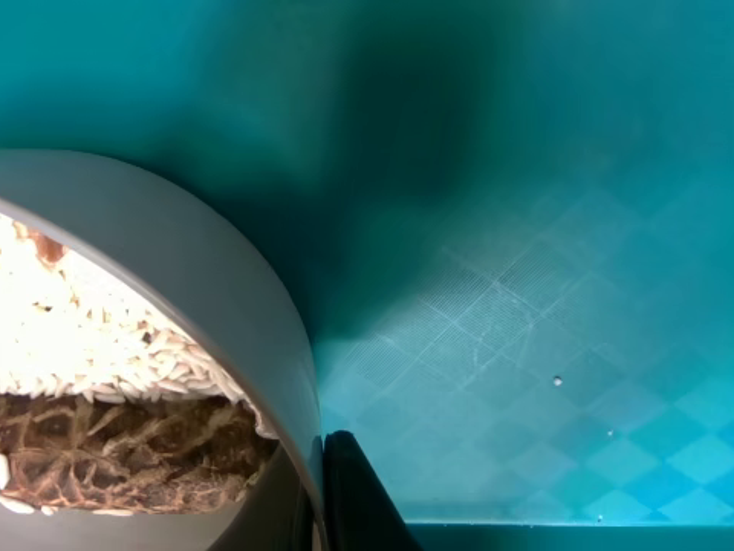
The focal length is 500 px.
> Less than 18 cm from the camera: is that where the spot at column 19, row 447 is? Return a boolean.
True
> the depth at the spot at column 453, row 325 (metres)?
Approx. 0.109 m.
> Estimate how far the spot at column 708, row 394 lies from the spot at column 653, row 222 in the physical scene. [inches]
Approx. 1.7 in.
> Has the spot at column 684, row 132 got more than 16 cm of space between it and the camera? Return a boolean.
False
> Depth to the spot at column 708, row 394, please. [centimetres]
Approx. 11.2 cm.
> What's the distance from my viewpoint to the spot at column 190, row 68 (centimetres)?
Approx. 8.8 cm.
